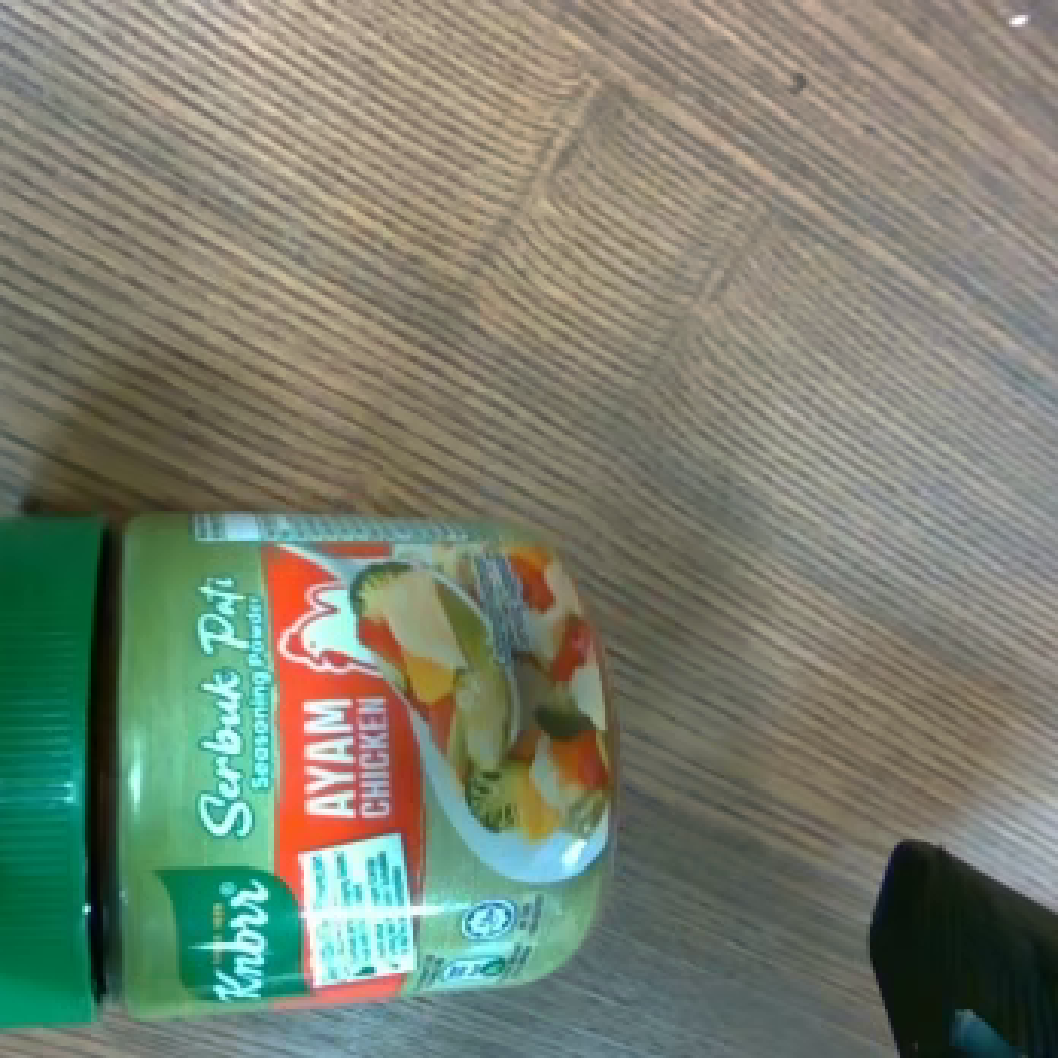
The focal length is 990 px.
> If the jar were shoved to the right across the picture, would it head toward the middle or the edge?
the middle
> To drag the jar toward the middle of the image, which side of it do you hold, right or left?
right
